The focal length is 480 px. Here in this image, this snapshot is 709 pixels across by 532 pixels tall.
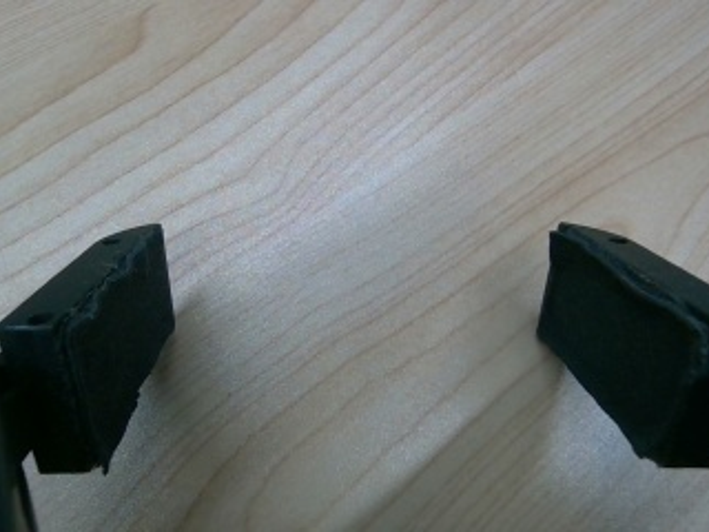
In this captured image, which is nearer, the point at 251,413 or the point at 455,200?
the point at 251,413

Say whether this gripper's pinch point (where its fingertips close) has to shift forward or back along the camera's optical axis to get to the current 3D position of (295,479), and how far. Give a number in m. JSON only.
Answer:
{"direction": "back", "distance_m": 0.018}

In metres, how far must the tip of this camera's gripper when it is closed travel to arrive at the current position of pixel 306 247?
0.009

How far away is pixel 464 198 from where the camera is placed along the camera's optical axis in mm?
117

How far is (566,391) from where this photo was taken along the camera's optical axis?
0.100 m

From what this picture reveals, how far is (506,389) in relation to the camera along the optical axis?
0.100 m

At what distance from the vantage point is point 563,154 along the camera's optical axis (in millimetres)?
124

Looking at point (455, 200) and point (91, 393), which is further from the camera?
point (455, 200)

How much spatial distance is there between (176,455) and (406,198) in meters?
0.075

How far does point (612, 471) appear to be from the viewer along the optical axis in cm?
9.4

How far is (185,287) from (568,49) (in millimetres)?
123

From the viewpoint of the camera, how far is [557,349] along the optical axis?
9.8cm

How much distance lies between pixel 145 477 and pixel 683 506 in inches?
3.97

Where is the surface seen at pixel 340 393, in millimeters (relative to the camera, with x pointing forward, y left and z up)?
(97, 3, -26)

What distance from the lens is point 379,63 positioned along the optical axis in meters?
0.133

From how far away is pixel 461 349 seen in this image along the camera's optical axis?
0.102m

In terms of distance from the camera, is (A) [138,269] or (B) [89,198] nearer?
(A) [138,269]

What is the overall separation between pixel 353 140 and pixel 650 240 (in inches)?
2.91

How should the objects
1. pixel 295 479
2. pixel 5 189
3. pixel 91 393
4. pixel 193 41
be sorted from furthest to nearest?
pixel 193 41 → pixel 5 189 → pixel 295 479 → pixel 91 393

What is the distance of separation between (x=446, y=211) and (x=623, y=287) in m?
0.051

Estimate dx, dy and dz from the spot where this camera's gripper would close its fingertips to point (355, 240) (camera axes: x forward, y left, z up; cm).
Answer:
(0.3, -0.2, 0.1)

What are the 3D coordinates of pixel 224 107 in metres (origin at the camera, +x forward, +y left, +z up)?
(0.124, 0.034, 0.042)

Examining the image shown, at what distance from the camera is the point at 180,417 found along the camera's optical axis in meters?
0.093

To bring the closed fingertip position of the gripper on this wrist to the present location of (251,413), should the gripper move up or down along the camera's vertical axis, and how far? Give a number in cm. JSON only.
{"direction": "down", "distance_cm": 3.4}

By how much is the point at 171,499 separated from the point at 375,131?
94 mm

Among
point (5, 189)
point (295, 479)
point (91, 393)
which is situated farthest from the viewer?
point (5, 189)

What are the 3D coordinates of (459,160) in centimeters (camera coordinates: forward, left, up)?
(12.1, -2.6, 2.6)
